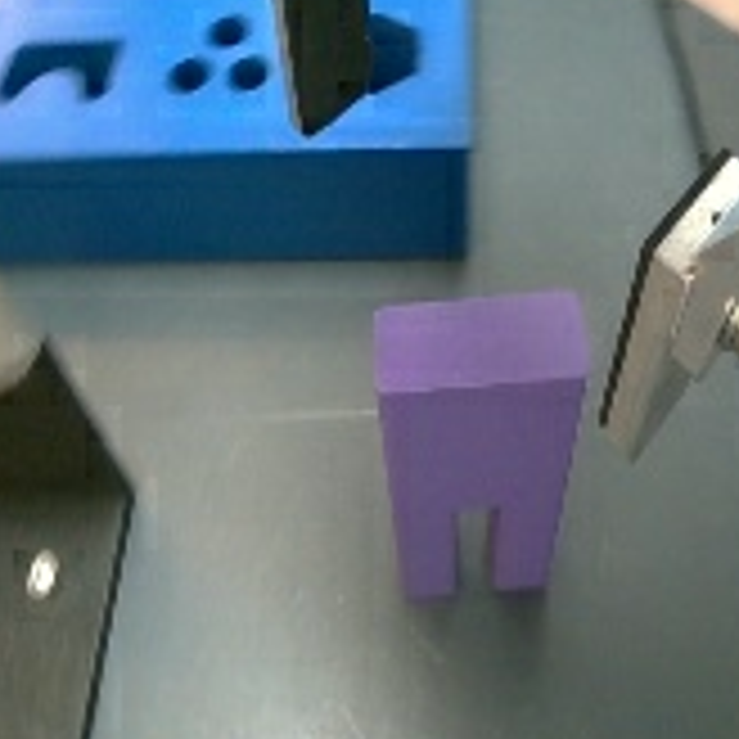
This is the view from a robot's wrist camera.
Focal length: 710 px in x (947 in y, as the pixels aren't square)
Query: Could you check which is nearer to the camera, the spot at x=83, y=241 or the spot at x=96, y=524?
Result: The spot at x=96, y=524.
Query: Could you check which is nearer to the camera, the spot at x=268, y=718 or the spot at x=362, y=241?
Result: The spot at x=268, y=718.
Query: Could you check which is nearer to the camera, the spot at x=669, y=511 or the spot at x=542, y=286?
Result: The spot at x=669, y=511.
Query: Depth of the spot at x=259, y=105 from the viewer? A rough figure will do.
Result: 0.30m.
Query: Distance, the spot at x=96, y=524 to the spot at x=362, y=241? A rough figure will do.
Result: 0.14m.
Query: How far would I have to move to get from the spot at x=259, y=105 to the spot at x=268, y=718 in a straight line? A rough figure will do.
Result: 0.18m.
Query: If you stretched a string from the spot at x=83, y=241 straight to the spot at x=542, y=286, how long would it be? A rough figure will do.
Result: 0.21m.
